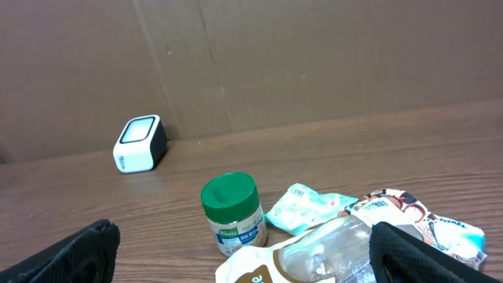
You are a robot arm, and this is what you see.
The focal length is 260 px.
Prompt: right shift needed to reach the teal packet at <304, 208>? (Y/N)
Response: Y

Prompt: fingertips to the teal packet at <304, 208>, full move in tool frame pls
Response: 0.070 metres to the right, then 0.146 metres down, then 0.192 metres forward

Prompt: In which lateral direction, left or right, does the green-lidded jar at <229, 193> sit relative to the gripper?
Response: Left

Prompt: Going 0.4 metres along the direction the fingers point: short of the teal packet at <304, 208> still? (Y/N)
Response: N

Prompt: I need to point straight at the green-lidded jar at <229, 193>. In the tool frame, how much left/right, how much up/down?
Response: 0.023 metres to the left, then 0.101 metres down

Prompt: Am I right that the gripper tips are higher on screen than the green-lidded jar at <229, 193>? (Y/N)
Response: N

